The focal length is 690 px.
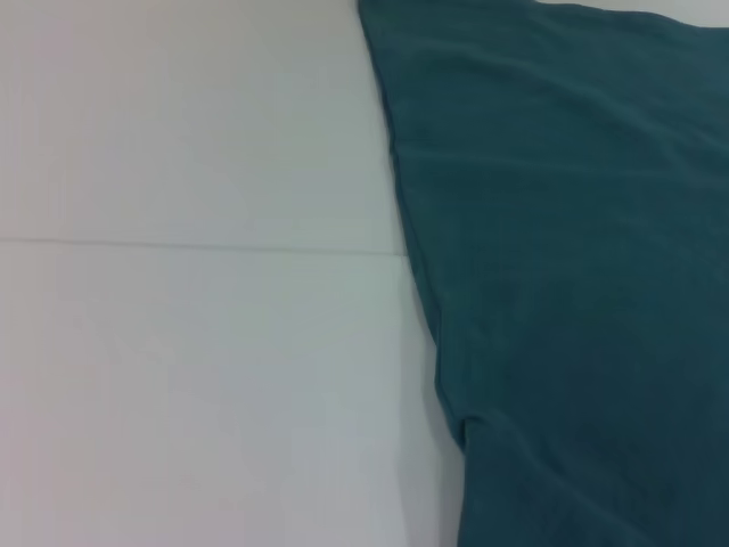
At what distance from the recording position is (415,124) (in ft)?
1.267

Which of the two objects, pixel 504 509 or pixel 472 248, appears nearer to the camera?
pixel 504 509

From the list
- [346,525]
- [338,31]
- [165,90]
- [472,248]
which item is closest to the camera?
[346,525]

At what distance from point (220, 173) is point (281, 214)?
1.60 inches

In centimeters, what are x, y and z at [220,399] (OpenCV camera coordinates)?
(-4.7, 4.2, 23.8)

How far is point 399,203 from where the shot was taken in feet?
1.098

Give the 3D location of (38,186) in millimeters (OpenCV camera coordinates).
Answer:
(-139, -40, 305)

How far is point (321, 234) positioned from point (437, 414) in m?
0.104

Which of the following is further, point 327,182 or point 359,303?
point 327,182

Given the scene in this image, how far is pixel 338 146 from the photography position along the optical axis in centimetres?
36.5

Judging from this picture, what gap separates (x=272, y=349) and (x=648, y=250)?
0.191m

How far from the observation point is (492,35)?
1.585 ft

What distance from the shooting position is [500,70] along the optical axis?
1.473ft

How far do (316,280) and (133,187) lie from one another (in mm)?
98

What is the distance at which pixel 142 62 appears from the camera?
39.8 cm

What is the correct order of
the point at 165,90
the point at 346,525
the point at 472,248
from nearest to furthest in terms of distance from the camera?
the point at 346,525 → the point at 472,248 → the point at 165,90

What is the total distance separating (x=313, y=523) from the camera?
0.210 m

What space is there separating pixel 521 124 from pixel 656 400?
0.196m

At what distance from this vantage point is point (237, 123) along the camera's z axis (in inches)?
14.43

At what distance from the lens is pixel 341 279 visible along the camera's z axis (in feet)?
0.955

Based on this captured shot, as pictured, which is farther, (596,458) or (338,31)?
(338,31)

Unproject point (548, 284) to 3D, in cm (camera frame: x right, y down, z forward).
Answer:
(8.3, 0.3, 30.3)

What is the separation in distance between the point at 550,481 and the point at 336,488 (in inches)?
2.71
